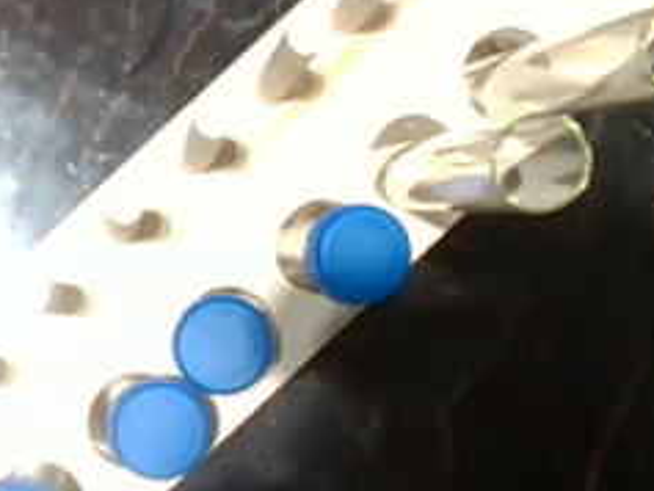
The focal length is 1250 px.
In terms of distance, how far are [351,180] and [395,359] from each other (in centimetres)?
9.8

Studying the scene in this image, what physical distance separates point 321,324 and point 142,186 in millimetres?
87

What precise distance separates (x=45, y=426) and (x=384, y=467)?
0.129 metres

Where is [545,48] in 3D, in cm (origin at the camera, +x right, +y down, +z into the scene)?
(4.2, -3.8, 25.4)

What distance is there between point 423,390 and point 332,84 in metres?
0.094

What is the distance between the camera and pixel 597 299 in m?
0.384

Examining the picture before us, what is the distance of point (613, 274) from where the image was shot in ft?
1.265

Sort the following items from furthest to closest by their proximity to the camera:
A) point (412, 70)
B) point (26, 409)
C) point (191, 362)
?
point (26, 409), point (412, 70), point (191, 362)

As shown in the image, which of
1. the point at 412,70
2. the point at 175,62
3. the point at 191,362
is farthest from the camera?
the point at 175,62

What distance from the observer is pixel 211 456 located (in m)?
0.360

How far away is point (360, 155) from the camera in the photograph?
0.952 feet

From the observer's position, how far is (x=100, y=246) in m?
0.343

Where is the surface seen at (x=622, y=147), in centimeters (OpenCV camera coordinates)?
(8.7, -2.9, 38.7)

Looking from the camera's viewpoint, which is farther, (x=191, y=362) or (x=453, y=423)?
(x=453, y=423)

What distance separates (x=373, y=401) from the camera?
370 mm

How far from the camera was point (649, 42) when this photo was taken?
0.688 ft

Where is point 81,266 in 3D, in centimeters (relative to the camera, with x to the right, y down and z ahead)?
(-6.8, 0.6, 34.1)

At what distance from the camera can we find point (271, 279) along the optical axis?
11.08 inches

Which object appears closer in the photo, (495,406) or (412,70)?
(412,70)

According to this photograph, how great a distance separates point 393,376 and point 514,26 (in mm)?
119

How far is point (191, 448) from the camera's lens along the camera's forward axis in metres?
0.249

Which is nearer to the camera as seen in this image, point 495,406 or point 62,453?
point 62,453

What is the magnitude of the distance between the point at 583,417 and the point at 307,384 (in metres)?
0.084
